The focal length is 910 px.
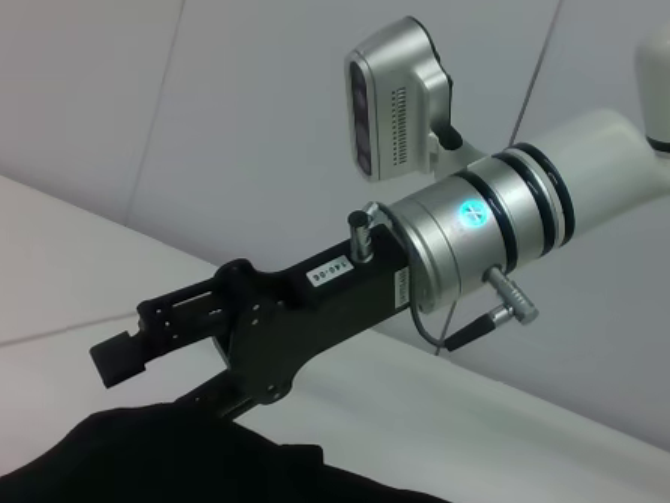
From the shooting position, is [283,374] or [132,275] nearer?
[283,374]

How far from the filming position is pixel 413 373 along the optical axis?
0.821 metres

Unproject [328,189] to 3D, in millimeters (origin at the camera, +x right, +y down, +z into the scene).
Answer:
(-7, -63, 941)

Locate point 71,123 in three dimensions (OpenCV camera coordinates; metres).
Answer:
(-0.288, -0.140, 1.012)

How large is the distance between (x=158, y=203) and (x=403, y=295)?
0.588m

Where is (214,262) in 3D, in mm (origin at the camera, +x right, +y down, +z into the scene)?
(-130, 11, 986)

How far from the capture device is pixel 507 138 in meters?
0.881

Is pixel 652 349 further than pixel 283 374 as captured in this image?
Yes

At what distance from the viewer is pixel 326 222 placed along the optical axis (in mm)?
945

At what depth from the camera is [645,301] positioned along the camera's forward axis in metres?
0.860

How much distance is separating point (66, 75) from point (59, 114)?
4.3 centimetres

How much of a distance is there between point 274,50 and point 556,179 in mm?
537

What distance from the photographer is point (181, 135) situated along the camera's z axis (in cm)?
98.0

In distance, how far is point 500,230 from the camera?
0.453 metres

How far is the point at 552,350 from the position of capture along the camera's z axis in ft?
2.916

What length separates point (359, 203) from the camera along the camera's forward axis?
934 millimetres

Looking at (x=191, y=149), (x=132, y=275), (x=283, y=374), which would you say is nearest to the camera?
(x=283, y=374)

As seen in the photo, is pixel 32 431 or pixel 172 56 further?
pixel 172 56

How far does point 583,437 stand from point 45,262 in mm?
488

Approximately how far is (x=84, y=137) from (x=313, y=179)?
10.40 inches

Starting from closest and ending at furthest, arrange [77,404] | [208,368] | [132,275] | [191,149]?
1. [77,404]
2. [208,368]
3. [132,275]
4. [191,149]

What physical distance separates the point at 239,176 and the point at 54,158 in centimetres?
21.8

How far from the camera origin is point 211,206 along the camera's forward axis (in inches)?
38.58
